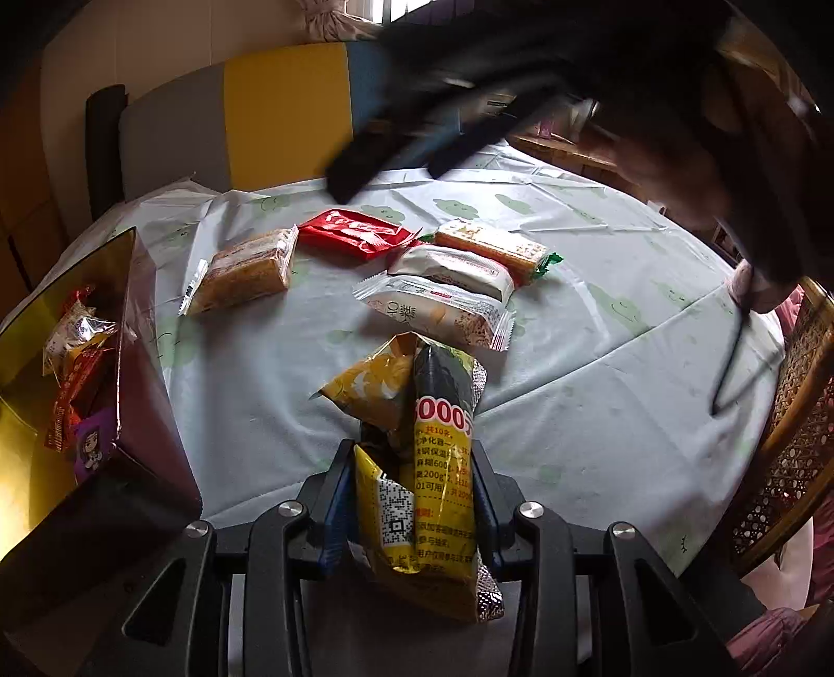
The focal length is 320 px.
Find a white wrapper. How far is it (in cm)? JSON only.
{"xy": [476, 273], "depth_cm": 19.9}
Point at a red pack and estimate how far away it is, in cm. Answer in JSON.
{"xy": [363, 236], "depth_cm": 23.2}
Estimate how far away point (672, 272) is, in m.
0.294
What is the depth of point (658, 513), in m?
0.105
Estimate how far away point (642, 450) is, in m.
0.128
